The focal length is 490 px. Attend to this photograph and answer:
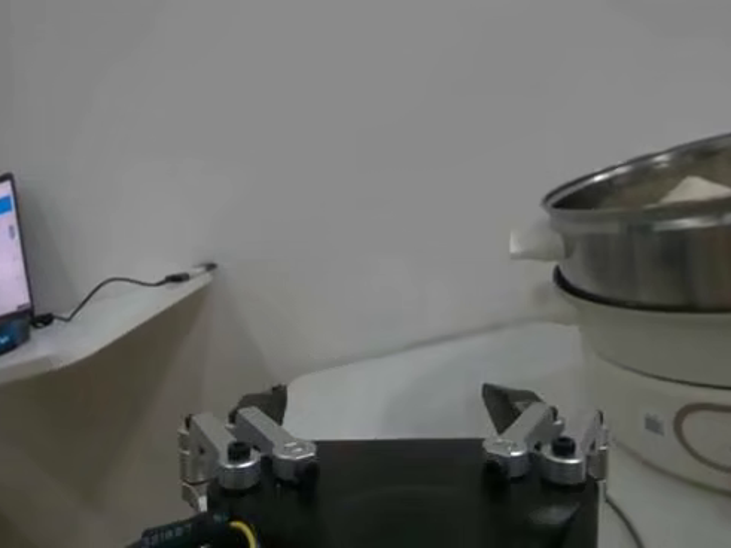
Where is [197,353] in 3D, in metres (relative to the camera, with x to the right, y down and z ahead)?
(-0.290, 0.137, 0.837)

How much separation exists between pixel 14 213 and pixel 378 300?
605mm

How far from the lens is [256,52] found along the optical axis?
0.706 meters

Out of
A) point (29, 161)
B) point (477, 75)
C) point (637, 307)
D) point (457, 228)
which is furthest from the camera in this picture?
point (29, 161)

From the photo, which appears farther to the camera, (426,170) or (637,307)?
(426,170)

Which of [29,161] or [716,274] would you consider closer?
[716,274]

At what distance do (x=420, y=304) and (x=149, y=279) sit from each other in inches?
17.77

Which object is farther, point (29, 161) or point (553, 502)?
point (29, 161)

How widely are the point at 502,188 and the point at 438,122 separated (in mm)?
133

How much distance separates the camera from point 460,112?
0.696 meters

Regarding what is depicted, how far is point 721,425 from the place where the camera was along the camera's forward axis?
0.323 meters

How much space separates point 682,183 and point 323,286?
0.500 m

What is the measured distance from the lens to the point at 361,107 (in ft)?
2.327

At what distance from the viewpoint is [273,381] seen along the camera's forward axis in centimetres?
83.7

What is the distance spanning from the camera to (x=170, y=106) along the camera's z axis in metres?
0.739

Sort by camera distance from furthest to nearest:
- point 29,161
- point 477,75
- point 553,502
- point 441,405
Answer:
point 29,161
point 477,75
point 441,405
point 553,502

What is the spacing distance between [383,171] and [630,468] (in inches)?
19.34

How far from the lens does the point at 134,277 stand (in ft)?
2.673

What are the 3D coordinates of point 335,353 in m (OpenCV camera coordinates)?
(-0.050, 0.132, 0.811)

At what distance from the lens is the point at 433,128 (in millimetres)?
705

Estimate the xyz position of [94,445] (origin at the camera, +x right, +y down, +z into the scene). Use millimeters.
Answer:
(-512, 324, 907)

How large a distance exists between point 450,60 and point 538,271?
331mm

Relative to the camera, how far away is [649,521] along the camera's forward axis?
1.134 feet
